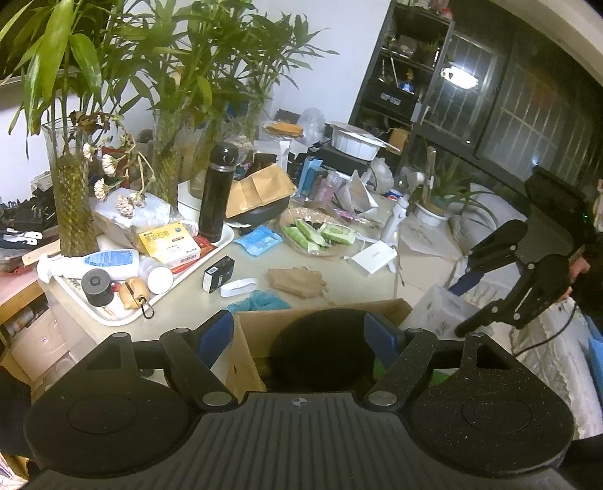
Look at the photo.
At what distance from the camera does the yellow medicine box at (x=169, y=243) appear?
It's roughly 0.559 meters from the lens.
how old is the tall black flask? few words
Can't tell from a photo.
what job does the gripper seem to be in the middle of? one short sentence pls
It looks like someone is using a pair of grippers to sort or tidy items on a cluttered table.
Estimate the distance between the camera and the table at (x=263, y=271).
Depth: 0.648 meters.
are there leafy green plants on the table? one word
Yes
